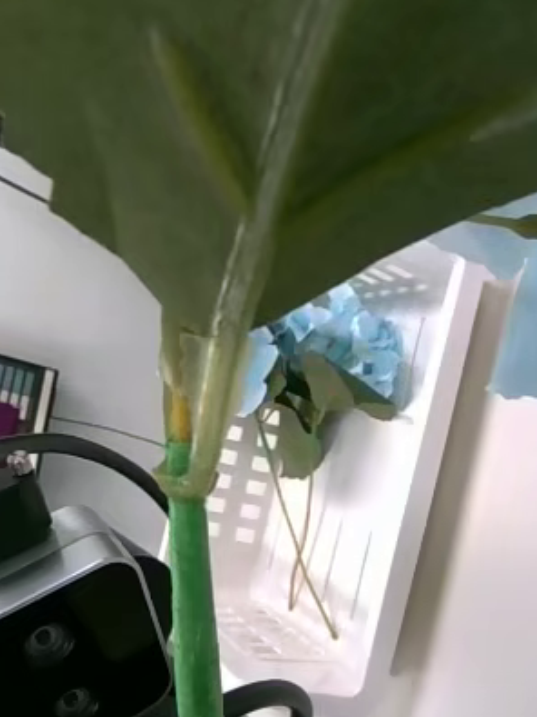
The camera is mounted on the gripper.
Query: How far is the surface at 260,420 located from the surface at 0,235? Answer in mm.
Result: Around 1644 mm.
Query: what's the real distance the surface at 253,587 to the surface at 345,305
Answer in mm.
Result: Looks like 299 mm.
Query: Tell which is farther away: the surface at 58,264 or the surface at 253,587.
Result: The surface at 58,264 lies farther out.
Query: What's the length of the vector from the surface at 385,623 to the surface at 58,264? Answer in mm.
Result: 1883 mm
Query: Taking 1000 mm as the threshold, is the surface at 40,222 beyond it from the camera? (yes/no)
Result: yes
